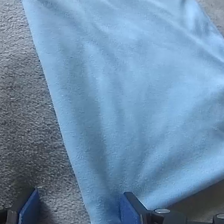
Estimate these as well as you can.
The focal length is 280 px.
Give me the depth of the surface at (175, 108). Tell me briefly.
The surface at (175, 108) sits about 217 millimeters away.
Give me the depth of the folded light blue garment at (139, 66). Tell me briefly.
The folded light blue garment at (139, 66) sits about 227 millimeters away.
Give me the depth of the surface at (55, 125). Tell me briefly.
The surface at (55, 125) sits about 177 millimeters away.
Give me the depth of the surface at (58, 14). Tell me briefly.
The surface at (58, 14) sits about 222 millimeters away.
